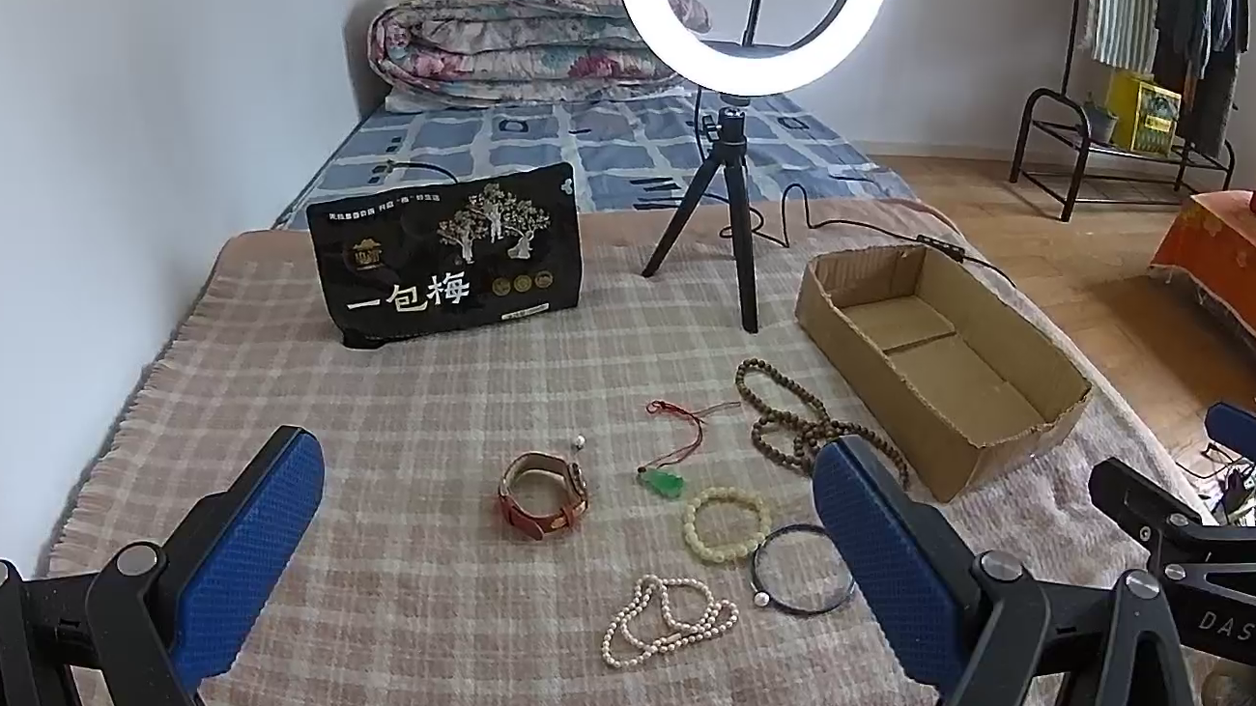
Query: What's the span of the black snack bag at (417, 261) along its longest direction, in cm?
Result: ~23.3 centimetres.
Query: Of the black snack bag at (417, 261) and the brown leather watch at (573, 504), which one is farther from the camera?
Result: The black snack bag.
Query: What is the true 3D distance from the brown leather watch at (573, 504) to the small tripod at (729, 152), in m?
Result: ~0.336 metres.
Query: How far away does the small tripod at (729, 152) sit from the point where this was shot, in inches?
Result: ~20.5 inches.
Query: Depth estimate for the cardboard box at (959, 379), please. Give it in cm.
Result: ~44.0 centimetres.
